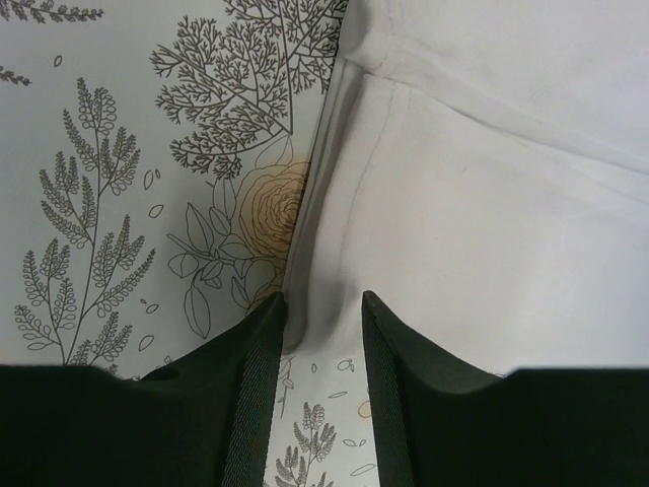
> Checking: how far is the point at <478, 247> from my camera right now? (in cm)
17.1cm
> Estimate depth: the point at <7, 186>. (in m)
0.115m
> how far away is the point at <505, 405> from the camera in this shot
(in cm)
3.8cm
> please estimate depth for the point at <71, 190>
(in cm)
12.1cm
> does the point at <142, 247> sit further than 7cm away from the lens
Yep
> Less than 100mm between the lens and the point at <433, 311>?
Nope
